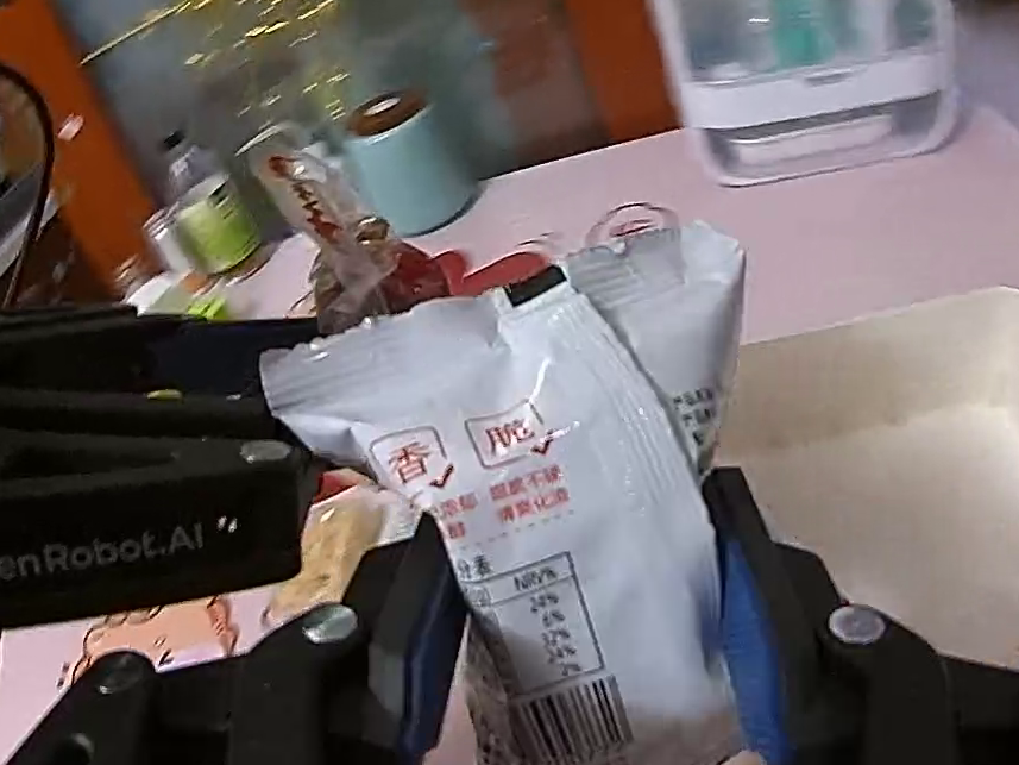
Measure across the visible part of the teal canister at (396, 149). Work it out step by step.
True span ≈ 15.6 cm
Opposite edges: (368, 100), (440, 226)
Span in pixels = sqrt((440 - 368)^2 + (226 - 100)^2) = 145 px
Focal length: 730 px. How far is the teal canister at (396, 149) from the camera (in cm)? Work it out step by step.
Distance = focal length * true span / span in pixels = 730 * 15.6 / 145 = 78.5 cm
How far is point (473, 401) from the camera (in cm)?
10.3
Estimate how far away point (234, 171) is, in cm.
84.6
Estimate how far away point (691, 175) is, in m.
0.71
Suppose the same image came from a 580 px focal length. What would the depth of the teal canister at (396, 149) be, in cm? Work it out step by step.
Distance = focal length * true span / span in pixels = 580 * 15.6 / 145 = 62.4 cm
